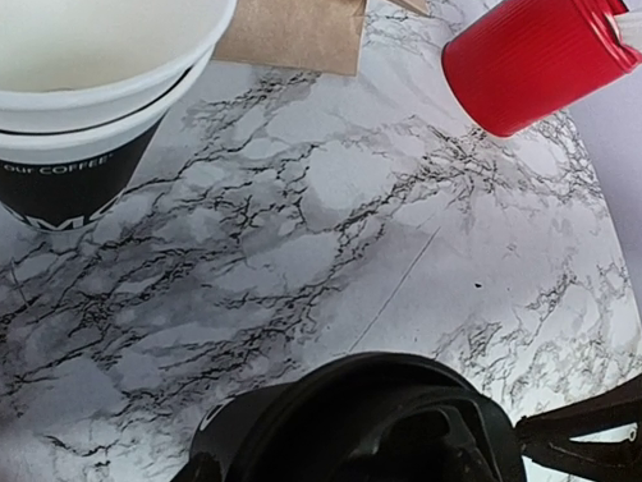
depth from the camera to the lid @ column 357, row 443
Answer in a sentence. From where the picture was taken, the lid @ column 357, row 443 is about 0.08 m away.
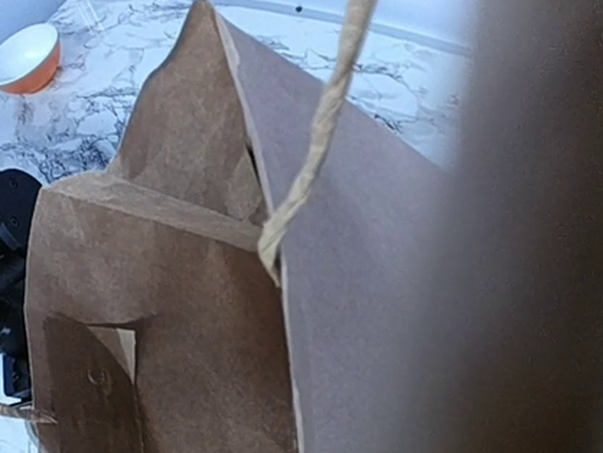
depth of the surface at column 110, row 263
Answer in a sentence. From where the picture was taken, the surface at column 110, row 263 is about 0.17 m away.
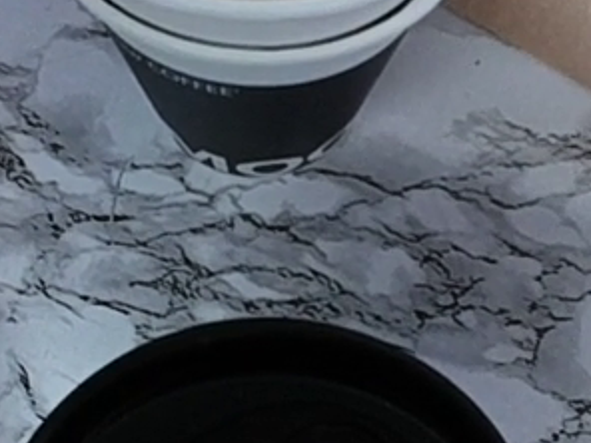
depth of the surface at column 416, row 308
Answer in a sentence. From where the picture was taken, the surface at column 416, row 308 is about 0.22 m away.
